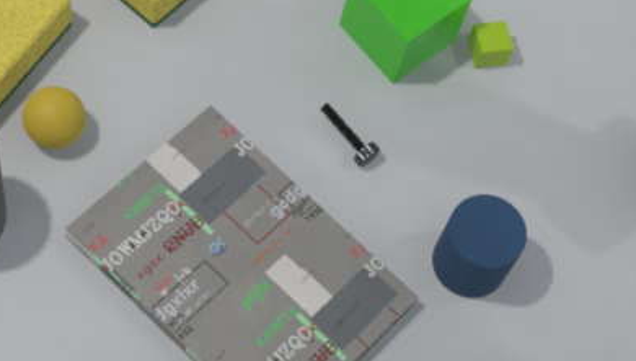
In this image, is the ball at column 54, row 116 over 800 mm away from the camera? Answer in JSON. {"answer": true}
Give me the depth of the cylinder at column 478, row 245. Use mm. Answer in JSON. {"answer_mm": 987}
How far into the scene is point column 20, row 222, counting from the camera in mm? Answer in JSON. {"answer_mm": 1014}
